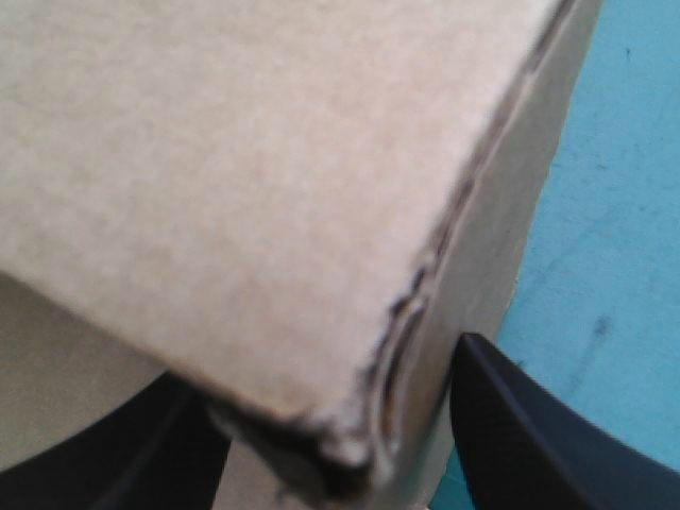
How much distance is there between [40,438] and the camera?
0.836 feet

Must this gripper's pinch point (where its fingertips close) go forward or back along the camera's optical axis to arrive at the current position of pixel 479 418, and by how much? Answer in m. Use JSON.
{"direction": "back", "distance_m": 0.022}

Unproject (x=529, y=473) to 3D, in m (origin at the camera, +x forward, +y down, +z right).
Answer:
(0.077, 0.035, 0.028)

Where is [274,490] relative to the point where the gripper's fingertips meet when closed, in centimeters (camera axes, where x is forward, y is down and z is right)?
(9.9, 7.7, -2.8)

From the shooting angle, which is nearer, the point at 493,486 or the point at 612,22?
the point at 493,486

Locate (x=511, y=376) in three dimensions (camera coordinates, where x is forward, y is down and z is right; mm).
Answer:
(97, 27, 32)

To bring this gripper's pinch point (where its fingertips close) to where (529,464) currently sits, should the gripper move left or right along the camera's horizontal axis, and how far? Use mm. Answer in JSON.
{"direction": "right", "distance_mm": 27}

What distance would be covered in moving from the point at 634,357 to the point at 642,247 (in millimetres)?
49

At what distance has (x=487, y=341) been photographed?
11.3cm

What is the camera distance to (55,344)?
0.27 metres

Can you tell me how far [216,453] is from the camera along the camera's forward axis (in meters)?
0.10

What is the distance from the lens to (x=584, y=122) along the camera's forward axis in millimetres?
262

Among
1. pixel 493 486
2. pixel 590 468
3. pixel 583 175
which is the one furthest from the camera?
pixel 583 175

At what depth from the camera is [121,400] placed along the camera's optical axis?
0.25 metres

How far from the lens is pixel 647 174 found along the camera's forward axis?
9.69 inches

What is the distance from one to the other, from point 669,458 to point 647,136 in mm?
143

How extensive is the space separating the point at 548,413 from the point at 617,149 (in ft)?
0.68

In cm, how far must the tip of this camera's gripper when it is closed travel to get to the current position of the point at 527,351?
13.3

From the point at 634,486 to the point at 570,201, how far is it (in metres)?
0.20

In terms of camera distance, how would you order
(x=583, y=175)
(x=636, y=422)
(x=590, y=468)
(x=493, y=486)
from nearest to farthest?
1. (x=590, y=468)
2. (x=493, y=486)
3. (x=636, y=422)
4. (x=583, y=175)

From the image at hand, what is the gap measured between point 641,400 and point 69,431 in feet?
0.83

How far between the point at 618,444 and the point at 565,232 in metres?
0.18

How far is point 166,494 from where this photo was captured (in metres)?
0.08

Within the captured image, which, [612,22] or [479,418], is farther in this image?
[612,22]

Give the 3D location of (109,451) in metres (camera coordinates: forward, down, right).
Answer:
(0.072, 0.030, -0.031)

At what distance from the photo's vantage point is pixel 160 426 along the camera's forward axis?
7.9 cm

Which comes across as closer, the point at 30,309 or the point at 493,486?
the point at 493,486
